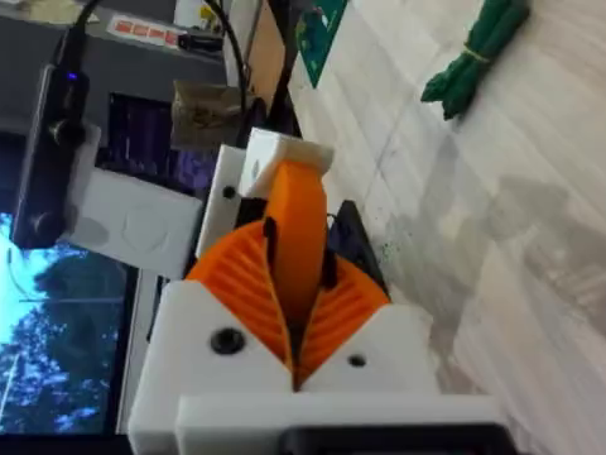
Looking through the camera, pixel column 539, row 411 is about 271 millimeters away.
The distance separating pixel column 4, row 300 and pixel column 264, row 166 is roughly 3694 millimeters.
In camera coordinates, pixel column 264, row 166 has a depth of 198 millimeters.
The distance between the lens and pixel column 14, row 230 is 305 millimeters.
